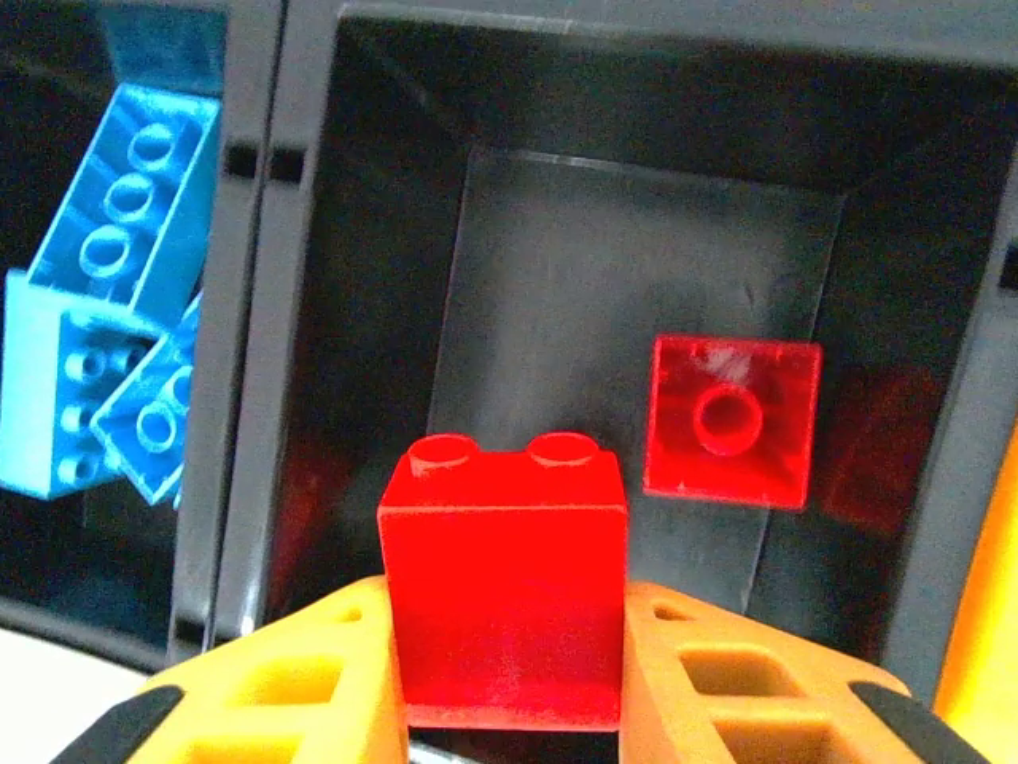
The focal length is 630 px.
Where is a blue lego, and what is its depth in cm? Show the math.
Pixel: (124, 245)
Endpoints: (94, 316), (200, 97)
Size in the image = sqrt((200 - 94)^2 + (316 - 97)^2) = 243 px
Actual size ≈ 6.6 cm
Distance from the camera = focal length * actual size / size in the image = 630 * 6.6 / 243 = 17.1 cm
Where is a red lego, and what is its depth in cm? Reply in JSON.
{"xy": [503, 545], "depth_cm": 7.9}
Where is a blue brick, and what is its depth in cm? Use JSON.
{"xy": [69, 358], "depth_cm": 17.9}
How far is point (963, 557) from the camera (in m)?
0.088
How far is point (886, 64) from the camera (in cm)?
8.7
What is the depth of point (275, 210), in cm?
10.7
